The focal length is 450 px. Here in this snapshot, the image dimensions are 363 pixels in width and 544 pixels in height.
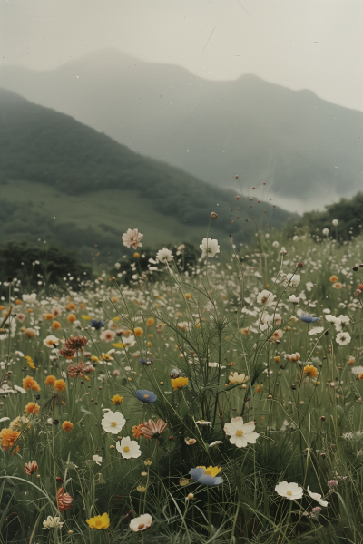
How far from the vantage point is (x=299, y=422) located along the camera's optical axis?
1.50m

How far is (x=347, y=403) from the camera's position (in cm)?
175

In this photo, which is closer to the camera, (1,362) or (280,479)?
(280,479)

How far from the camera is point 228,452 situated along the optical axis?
142 centimetres

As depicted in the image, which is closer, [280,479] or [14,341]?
[280,479]

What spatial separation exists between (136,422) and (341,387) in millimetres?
812

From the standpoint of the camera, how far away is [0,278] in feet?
20.0

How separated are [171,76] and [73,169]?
471 centimetres

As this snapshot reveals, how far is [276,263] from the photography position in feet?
15.4

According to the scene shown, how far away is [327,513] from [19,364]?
1892 mm

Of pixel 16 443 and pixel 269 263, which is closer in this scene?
pixel 16 443

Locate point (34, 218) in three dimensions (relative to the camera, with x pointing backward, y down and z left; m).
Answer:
(-7.46, -0.88, 2.45)

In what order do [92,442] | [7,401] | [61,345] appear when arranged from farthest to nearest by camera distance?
[61,345]
[7,401]
[92,442]

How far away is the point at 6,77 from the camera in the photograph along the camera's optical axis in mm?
3123

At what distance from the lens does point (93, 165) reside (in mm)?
7840

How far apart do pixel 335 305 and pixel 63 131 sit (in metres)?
7.20

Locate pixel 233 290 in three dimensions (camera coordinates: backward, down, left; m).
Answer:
(-4.03, 0.17, -0.47)

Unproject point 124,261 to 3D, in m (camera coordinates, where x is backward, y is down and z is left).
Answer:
(-6.45, -0.15, 0.81)

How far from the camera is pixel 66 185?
8.63 meters

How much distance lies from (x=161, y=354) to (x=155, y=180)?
5.99 metres

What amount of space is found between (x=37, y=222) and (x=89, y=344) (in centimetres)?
496

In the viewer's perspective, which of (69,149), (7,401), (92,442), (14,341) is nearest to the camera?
(92,442)

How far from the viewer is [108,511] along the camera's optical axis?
129cm
